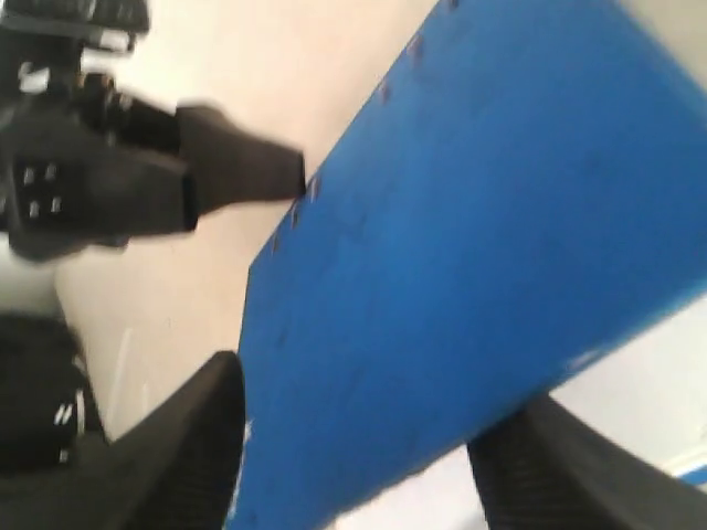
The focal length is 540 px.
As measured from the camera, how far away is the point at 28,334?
57.5 cm

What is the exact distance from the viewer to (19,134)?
17.6 centimetres

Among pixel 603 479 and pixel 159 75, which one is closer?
pixel 603 479

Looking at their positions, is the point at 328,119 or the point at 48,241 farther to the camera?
the point at 328,119

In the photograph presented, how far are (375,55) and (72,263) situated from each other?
0.637 m

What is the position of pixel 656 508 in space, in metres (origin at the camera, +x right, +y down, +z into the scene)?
(0.034, 0.030, 0.061)

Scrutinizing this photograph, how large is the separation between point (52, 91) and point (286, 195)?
3.85 inches

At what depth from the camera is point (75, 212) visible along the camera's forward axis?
0.180m

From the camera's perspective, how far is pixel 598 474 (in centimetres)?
7.0

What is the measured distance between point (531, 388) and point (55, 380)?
0.570 meters

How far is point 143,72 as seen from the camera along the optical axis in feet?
1.916

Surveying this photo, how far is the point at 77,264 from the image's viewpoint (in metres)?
0.716

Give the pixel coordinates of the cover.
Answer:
(475, 199)

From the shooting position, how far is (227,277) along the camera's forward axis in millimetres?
354

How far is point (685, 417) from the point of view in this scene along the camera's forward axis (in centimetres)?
13.8

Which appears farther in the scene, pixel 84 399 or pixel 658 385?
pixel 84 399

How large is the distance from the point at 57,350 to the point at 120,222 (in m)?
0.477

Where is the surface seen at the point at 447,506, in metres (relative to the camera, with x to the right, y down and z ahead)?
(0.033, 0.091, 0.189)
